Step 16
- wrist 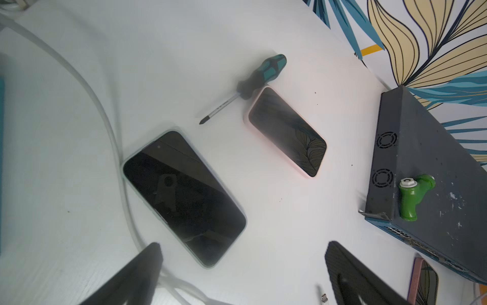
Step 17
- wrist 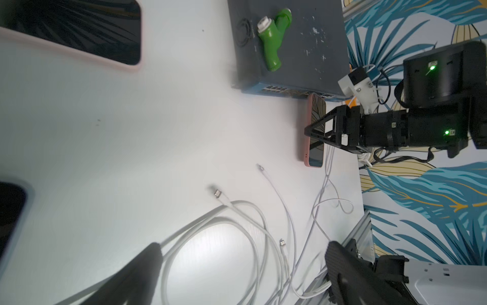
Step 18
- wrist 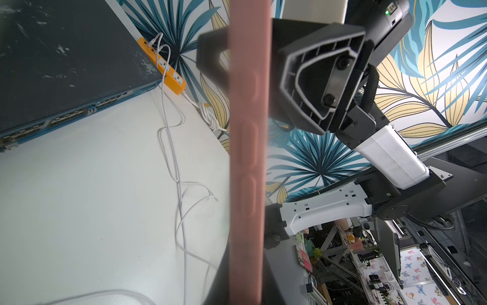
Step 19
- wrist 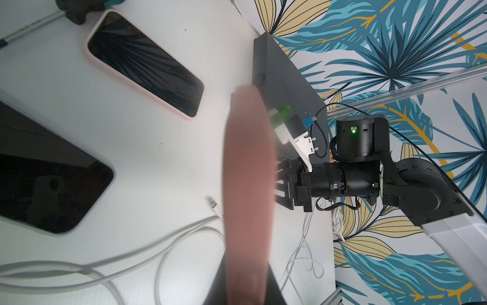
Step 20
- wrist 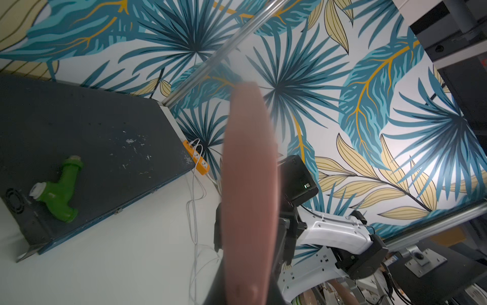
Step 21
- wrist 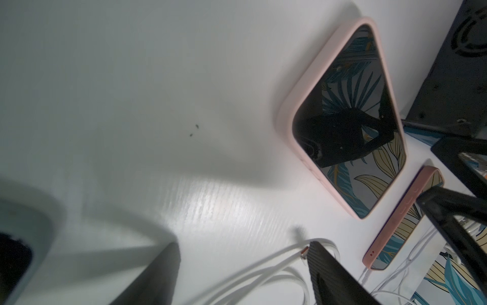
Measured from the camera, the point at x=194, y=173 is 9 centimetres away.
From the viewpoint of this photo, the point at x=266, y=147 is 10 centimetres away.
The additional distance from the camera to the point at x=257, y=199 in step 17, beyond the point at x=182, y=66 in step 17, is 7 centimetres.
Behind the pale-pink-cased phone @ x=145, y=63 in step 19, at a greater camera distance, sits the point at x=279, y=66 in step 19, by 22 centimetres.
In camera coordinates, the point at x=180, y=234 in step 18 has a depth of 34 centimetres.
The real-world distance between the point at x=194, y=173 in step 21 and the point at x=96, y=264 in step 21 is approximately 6 centimetres.
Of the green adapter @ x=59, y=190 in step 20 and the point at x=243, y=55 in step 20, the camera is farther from the point at x=243, y=55 in step 20.
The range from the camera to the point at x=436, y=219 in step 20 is 66 centimetres.
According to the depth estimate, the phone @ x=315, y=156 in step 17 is 38 centimetres from the camera.
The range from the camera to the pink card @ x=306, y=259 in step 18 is 86 centimetres.
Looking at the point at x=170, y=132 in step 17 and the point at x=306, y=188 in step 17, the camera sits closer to the point at x=170, y=132 in step 17.
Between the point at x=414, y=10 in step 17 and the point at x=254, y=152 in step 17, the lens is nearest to the point at x=254, y=152 in step 17.
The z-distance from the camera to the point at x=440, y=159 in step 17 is 53 centimetres.
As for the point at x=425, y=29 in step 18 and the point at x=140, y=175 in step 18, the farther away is the point at x=425, y=29 in step 18.
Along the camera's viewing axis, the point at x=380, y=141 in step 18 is 26 centimetres out.
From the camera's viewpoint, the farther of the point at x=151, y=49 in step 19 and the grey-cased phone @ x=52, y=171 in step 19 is the point at x=151, y=49 in step 19.
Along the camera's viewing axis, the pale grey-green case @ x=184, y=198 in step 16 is 20 centimetres out.
